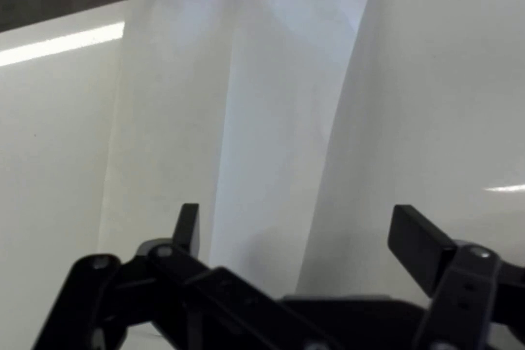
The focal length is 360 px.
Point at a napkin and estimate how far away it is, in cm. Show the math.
Position in the image: (275, 146)
Edge pixels: (116, 101), (327, 150)
Apparent span = √((327 − 116)² + (150 − 101)²) = 217 px
Actual span ≈ 14.1 cm
Distance = focal length × actual span ÷ apparent span = 360 × 14.1 ÷ 217 = 23.4 cm
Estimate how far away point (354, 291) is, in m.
0.204
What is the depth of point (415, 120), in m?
0.199
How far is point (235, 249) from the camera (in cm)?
21.8
